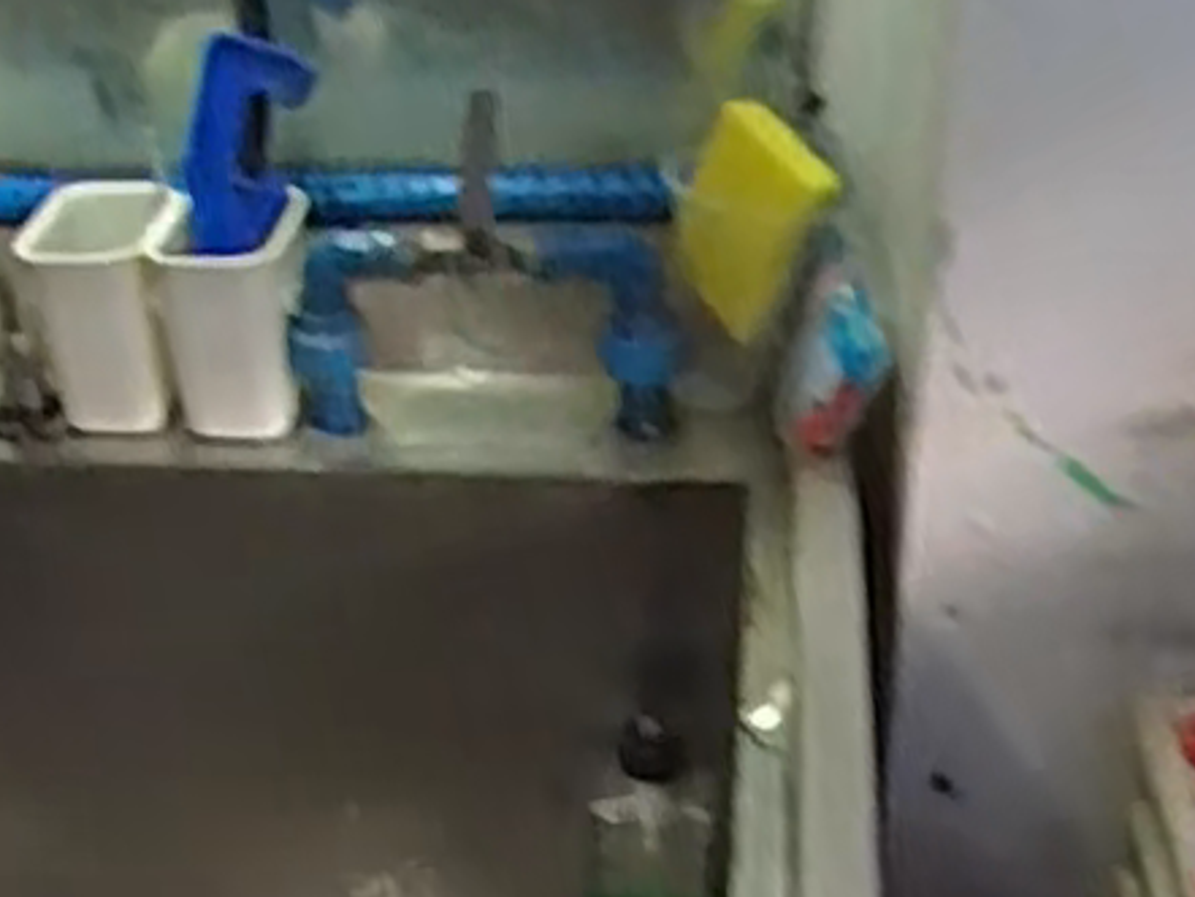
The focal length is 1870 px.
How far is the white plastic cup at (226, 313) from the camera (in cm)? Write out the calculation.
Opposite edges: (291, 185), (283, 438)
Actual size ≈ 13.4 cm
Size in the image = √((291 − 283)² + (438 − 185)²) = 253 px
Distance = focal length × actual size ÷ size in the image = 1870 × 13.4 ÷ 253 = 99.0 cm
